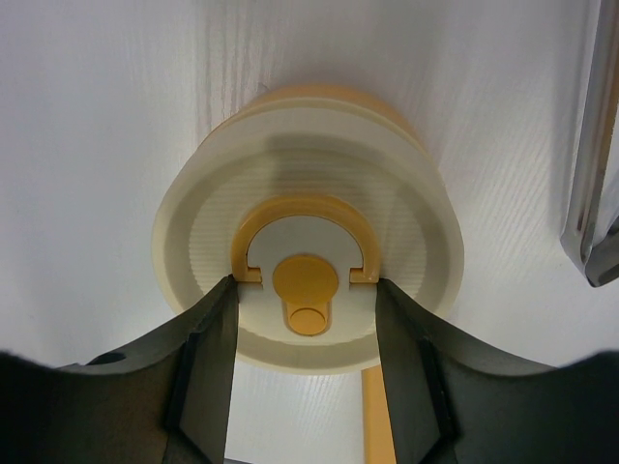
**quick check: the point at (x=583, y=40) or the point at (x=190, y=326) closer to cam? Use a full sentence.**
Between the point at (x=190, y=326) and the point at (x=583, y=40), the nearer to the camera turns out to be the point at (x=190, y=326).

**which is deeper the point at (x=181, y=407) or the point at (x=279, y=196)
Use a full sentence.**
Between the point at (x=181, y=407) and the point at (x=279, y=196), the one lying at greater depth is the point at (x=279, y=196).

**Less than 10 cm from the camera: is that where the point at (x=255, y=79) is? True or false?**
False.

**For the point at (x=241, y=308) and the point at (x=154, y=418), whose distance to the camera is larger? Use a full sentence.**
Comparing the point at (x=154, y=418) and the point at (x=241, y=308), the more distant object is the point at (x=241, y=308).

